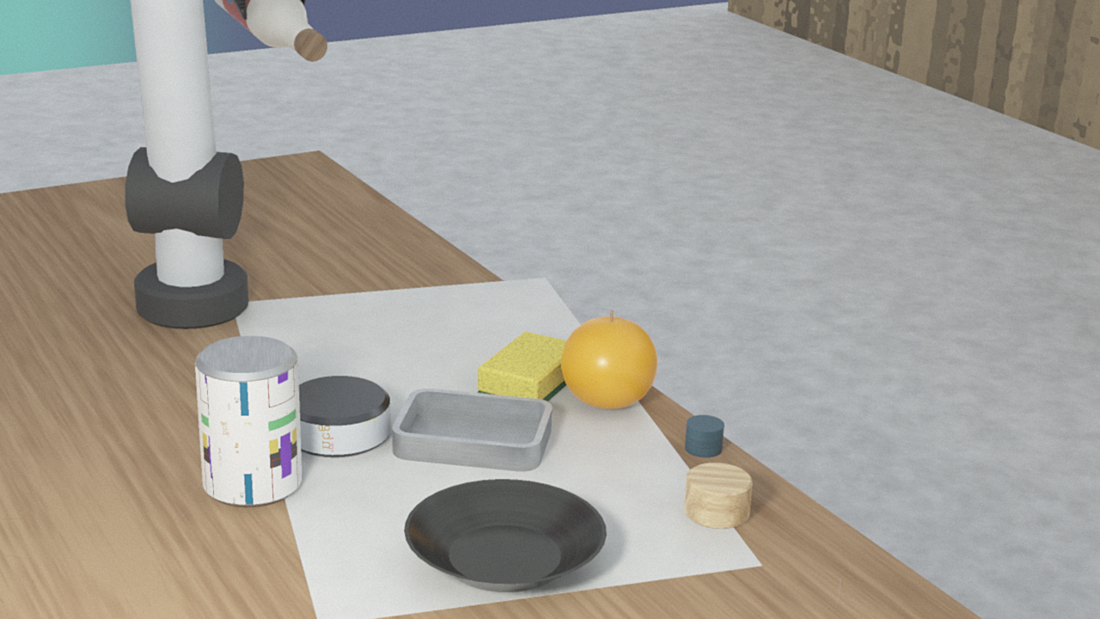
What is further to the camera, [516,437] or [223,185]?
[223,185]

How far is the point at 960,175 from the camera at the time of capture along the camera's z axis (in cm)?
471.0

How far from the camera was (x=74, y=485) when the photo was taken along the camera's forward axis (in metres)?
1.206

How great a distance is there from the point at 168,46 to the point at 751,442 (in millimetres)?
1940

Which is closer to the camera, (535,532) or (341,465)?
(535,532)

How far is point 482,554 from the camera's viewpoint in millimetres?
1125

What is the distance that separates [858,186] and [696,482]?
3.529 meters

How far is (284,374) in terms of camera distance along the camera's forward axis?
1.154 metres

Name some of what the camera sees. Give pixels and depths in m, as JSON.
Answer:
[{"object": "sponge", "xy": [524, 368], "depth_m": 1.351}, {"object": "bottle", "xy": [280, 26], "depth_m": 1.662}]

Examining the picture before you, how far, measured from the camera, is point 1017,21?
17.122 ft

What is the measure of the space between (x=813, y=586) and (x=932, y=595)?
8.2 cm

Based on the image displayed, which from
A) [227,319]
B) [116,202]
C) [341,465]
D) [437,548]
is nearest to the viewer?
[437,548]

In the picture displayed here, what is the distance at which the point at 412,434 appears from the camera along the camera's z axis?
125.2 centimetres

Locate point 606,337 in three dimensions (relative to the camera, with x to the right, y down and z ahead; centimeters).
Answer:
(4.6, 2.3, 131.5)

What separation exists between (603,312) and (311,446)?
8.044 feet

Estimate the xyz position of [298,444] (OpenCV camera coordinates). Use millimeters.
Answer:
(-188, 101, 1194)

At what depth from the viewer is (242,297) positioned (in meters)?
1.502

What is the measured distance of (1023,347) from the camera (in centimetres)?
357.0
